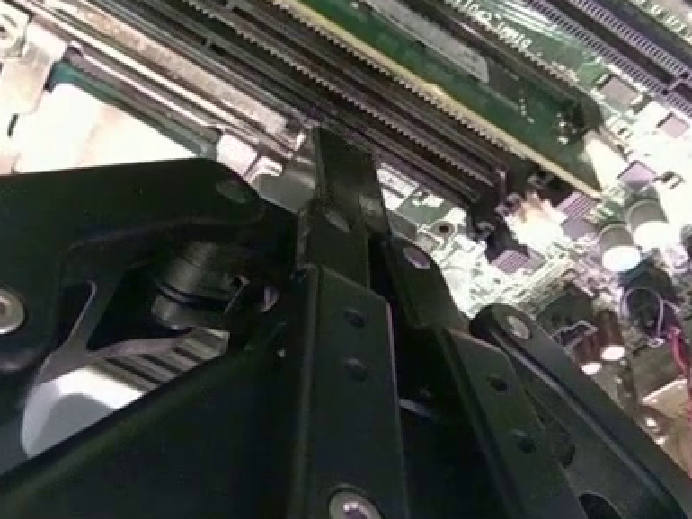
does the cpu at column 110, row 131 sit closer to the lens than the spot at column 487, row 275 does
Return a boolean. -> true
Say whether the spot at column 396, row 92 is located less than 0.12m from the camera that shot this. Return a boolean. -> false
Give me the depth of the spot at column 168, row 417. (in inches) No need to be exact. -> 3in
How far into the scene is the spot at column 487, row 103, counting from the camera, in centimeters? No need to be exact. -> 13cm
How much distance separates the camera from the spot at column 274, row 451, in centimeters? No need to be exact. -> 7cm
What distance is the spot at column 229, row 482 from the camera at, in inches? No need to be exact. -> 3in
